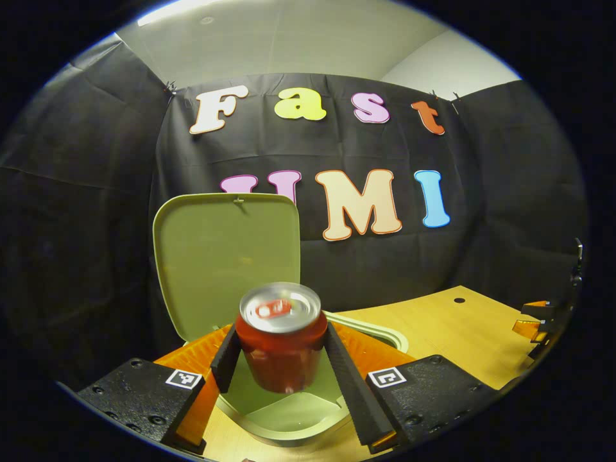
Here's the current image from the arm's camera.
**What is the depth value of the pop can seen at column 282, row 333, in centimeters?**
9.9

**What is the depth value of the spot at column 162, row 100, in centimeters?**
60.7

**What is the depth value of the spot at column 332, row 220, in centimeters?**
76.2

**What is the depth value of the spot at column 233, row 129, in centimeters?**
72.2

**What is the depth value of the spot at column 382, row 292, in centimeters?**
79.5

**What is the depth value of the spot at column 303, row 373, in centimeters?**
11.6

